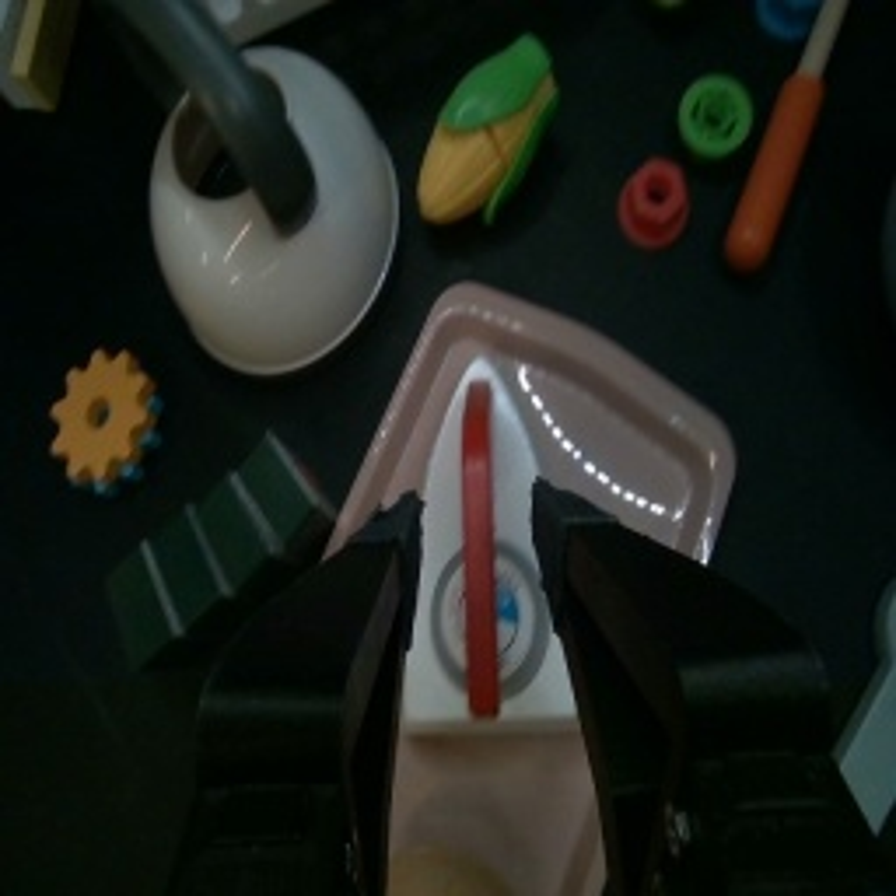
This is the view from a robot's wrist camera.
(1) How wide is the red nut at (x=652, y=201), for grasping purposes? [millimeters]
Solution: 32 millimeters
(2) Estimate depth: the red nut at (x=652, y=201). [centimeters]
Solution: 27.2 centimeters
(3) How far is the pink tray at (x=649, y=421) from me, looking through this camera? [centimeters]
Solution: 24.5 centimeters
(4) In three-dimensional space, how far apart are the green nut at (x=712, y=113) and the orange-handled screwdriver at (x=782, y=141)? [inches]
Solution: 1.3 inches
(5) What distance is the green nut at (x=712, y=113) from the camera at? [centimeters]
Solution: 26.9 centimeters
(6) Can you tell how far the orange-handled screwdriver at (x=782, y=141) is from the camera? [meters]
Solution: 0.257 meters
